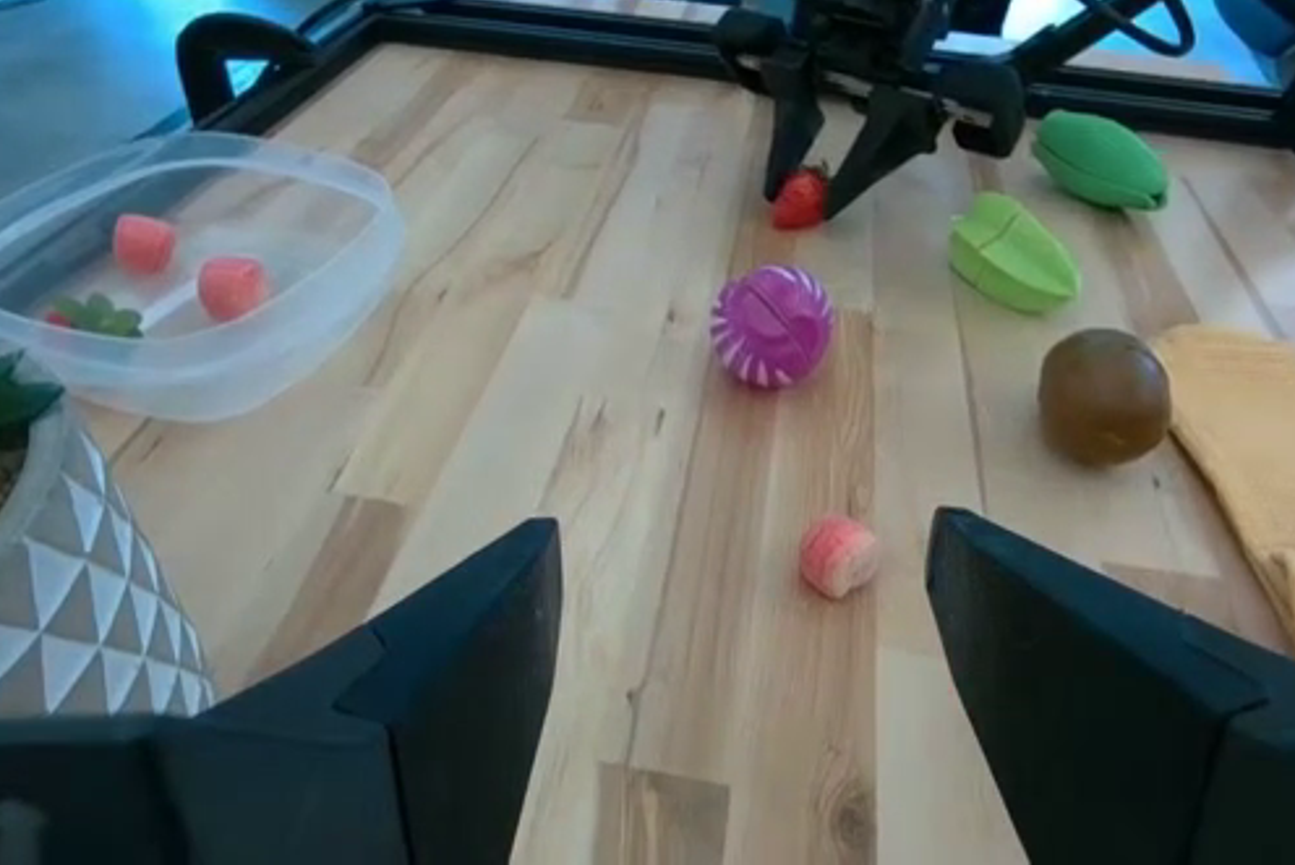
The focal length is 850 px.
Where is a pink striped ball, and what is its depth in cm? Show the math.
Pixel: (774, 314)
Edges: (718, 355), (825, 301)
Apparent span = √((825 - 718)² + (355 - 301)²) = 120 px
Actual span ≈ 5.3 cm
Distance from the camera = focal length · actual span / apparent span = 850 · 5.3 / 120 = 37.5 cm
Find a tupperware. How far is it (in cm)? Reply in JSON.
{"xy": [275, 202], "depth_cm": 45.3}
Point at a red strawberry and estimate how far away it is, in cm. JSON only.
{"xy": [797, 207], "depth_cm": 49.3}
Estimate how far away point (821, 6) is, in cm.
45.1
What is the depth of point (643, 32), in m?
0.702
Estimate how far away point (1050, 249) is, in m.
0.437
